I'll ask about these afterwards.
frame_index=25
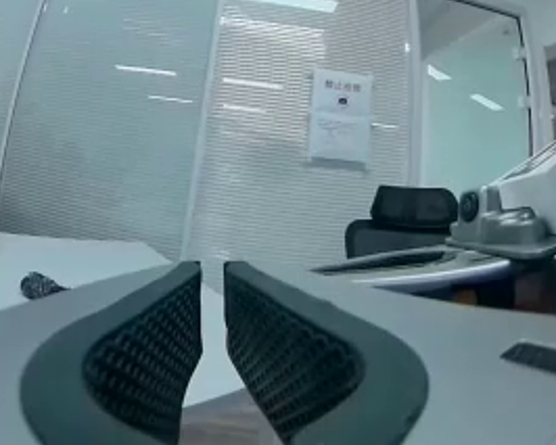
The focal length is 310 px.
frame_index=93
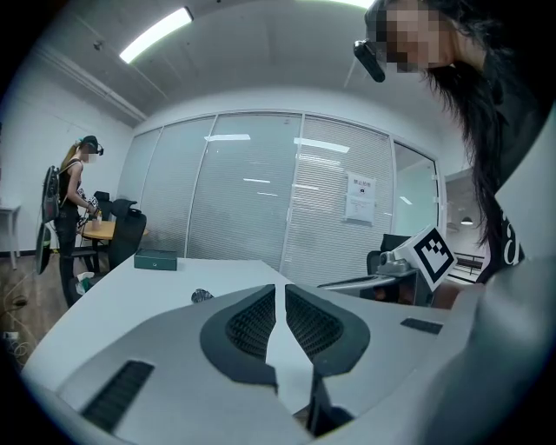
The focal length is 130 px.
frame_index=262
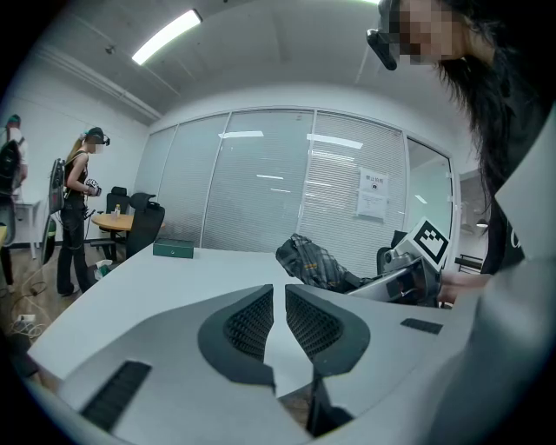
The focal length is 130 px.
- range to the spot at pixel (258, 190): 1.33 m.
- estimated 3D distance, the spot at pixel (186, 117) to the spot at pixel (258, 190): 1.93 m.
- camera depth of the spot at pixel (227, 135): 1.41 m.
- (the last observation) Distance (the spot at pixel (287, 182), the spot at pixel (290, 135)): 0.54 m.
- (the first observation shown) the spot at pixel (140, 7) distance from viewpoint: 1.29 m.
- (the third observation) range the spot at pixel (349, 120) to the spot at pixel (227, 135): 1.46 m.
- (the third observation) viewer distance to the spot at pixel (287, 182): 1.28 m.
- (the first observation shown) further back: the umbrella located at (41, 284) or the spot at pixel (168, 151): The spot at pixel (168, 151).
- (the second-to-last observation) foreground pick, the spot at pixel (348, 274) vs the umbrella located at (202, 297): The umbrella located at (202, 297).
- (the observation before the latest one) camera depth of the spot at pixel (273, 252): 1.23 m.
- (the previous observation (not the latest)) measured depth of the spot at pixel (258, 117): 1.30 m.
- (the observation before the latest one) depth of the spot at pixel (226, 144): 1.31 m.
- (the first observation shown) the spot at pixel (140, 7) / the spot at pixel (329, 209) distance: 1.47 m.
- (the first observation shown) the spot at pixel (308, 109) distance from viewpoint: 1.52 m.
